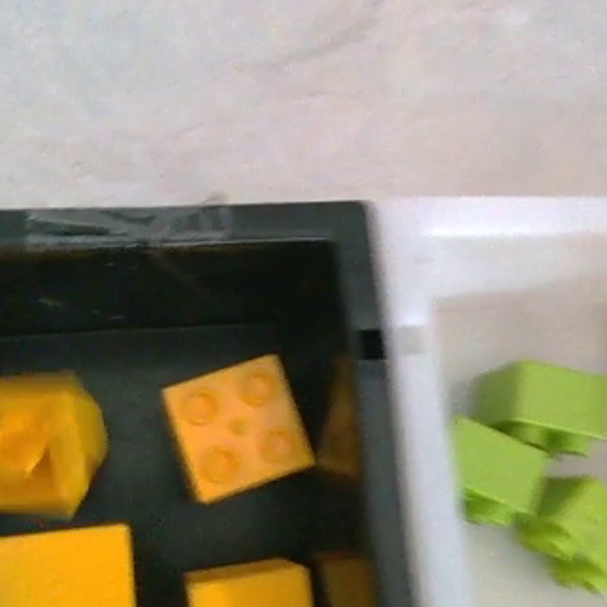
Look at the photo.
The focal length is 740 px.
Suppose the frame were flipped horizontally; would the green lego at [551, 406] then be rightward of the yellow-orange lego at [232, 415]?
a: no b: yes
a
Would a robot be mistaken if it reported that the green lego at [551, 406] appears left of the yellow-orange lego at [232, 415] in the camera image?
a: yes b: no
a
